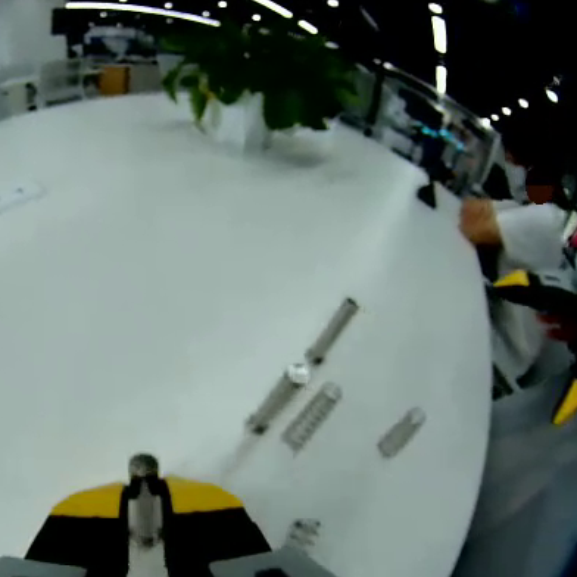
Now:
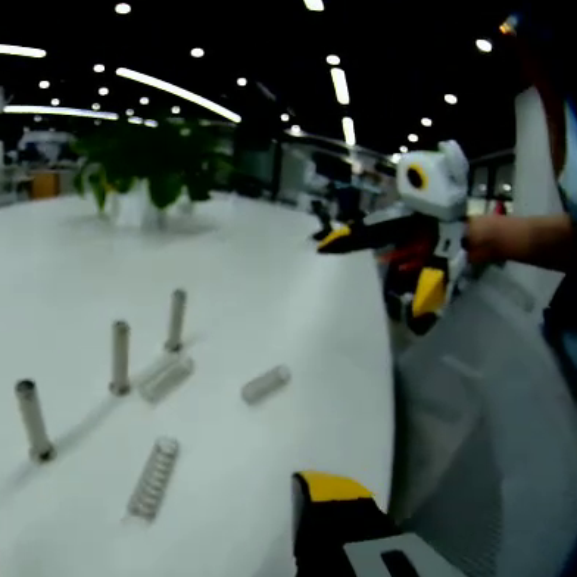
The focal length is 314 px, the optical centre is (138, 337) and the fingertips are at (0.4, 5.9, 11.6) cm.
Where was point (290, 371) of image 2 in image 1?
[424, 412]
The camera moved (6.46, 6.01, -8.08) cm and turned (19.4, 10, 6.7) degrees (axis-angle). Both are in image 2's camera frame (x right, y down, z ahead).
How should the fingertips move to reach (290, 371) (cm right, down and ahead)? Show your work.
Match in image 1: (424, 412)
Lens distortion: noticeable, but triangulation still works here
With the camera's turn undone = (424, 412) rotated by (-19.4, -10, -6.7) degrees = (375, 486)
Parallax in y = 486 − 371 = 115 px
Pixels from centre = 486 − 337 = 149 px
Depth = (focal length × move down − pixels from centre × move ahead) / parallax = (314 × 6.01 − 149 × (-8.08)) / 115 = (1887.14 − (-1203.92)) / 115 = 3091.06 / 115 = 26.9 cm
Right of the camera ≈ 14.3 cm
Down from the camera ≈ 3.2 cm
Offset = (right, down, depth) − fingertips = (14.3, 3.2, 26.9) − (0.4, 5.9, 11.6) = (13.9, -2.7, 15.3) cm
Between the fingers? no
